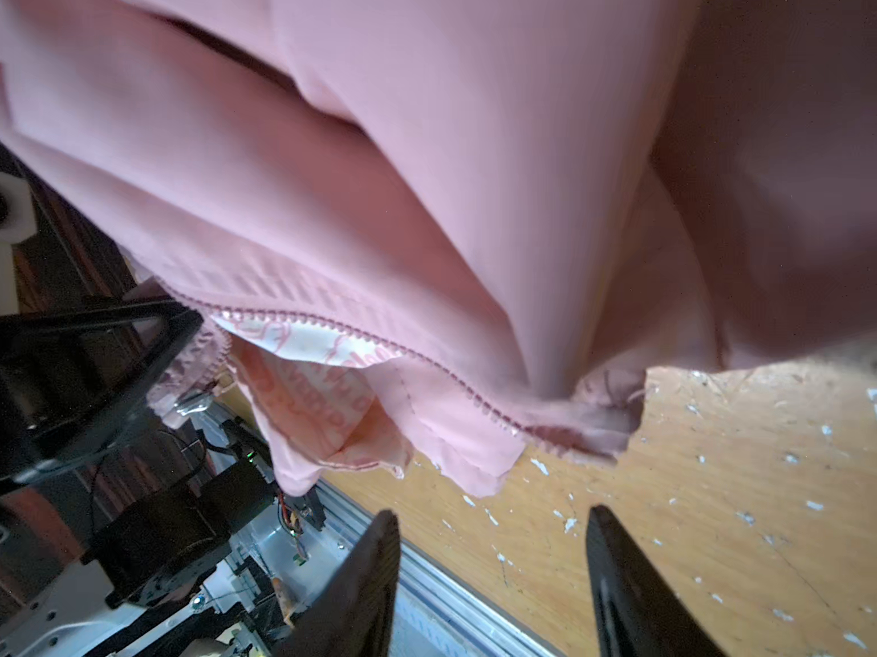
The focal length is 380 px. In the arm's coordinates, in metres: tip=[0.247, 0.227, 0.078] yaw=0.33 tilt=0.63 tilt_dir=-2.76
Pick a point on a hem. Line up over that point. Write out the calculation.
Hem: pixel (463, 465)
Going straight down, the gripper lands at: (593, 374)
Gap right in the picture: about -0.042 m
Gap up in the picture: about -0.048 m
Picture right, in the arm's axes = (cos(yaw), sin(yaw)) = (cos(0.33), sin(0.33)) = (0.946, 0.324)
Picture up, in the arm's axes = (-sin(yaw), cos(yaw)) = (-0.324, 0.946)
Move = gap right * picture right + gap up * picture up = -0.042 * (0.946, 0.324) + (-0.048) * (-0.324, 0.946) = (-0.024, -0.059) m
Target = tip + move = (0.247, 0.227) + (-0.024, -0.059) = (0.223, 0.168) m
Length of the move = sqrt((-0.024)^2 + (-0.059)^2) = 0.064 m
Lined up before the move (within 0.02 m)? 0.064 >= 0.02, so no
